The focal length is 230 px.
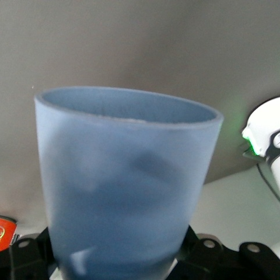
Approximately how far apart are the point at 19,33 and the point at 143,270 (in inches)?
19.62

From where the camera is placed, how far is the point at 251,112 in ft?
1.92

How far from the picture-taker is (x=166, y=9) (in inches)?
15.81

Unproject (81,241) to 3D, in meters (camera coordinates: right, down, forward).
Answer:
(-0.025, 0.043, 0.095)

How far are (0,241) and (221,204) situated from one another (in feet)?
3.67

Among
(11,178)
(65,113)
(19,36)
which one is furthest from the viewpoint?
(11,178)

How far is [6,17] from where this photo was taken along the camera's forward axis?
16.39 inches

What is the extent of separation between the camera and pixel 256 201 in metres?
0.76

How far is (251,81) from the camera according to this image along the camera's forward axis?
0.51m

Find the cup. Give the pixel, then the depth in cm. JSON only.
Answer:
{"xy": [124, 187], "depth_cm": 8.2}

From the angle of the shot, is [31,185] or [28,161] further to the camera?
[31,185]

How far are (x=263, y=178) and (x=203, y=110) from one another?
74.9 centimetres

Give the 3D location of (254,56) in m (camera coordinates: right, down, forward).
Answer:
(0.233, -0.171, 0.466)

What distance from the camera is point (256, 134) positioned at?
1.864ft

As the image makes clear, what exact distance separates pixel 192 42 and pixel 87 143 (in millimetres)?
436

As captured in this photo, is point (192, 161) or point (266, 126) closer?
point (192, 161)

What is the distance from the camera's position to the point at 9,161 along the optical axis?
0.81 metres

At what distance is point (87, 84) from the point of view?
53.4 centimetres
